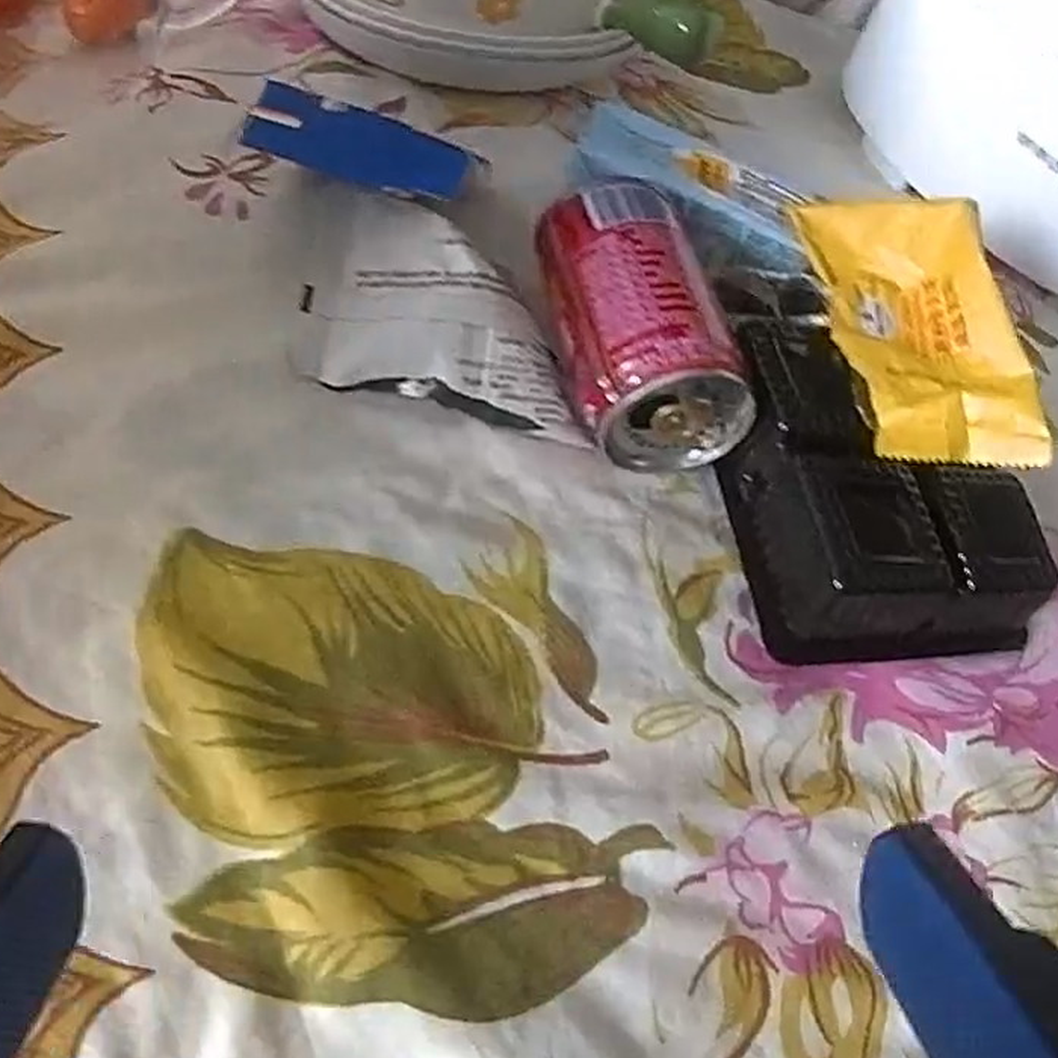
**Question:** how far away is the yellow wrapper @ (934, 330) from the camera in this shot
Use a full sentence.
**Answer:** The range from the camera to the yellow wrapper @ (934, 330) is 0.267 m.

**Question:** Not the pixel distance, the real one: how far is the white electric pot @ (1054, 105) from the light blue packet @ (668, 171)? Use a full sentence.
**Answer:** The distance separating the white electric pot and the light blue packet @ (668, 171) is roughly 0.206 m.

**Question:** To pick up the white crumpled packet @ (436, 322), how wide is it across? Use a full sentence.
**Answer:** The width of the white crumpled packet @ (436, 322) is 0.052 m.

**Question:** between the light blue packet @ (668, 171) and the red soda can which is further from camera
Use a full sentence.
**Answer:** Between the light blue packet @ (668, 171) and the red soda can, the greater distance from the camera belongs to the light blue packet.

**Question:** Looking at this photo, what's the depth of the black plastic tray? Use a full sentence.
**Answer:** Judging by eye, the black plastic tray is 0.249 m from the camera.

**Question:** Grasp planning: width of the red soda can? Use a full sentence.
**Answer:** The estimated width of the red soda can is 0.050 m.

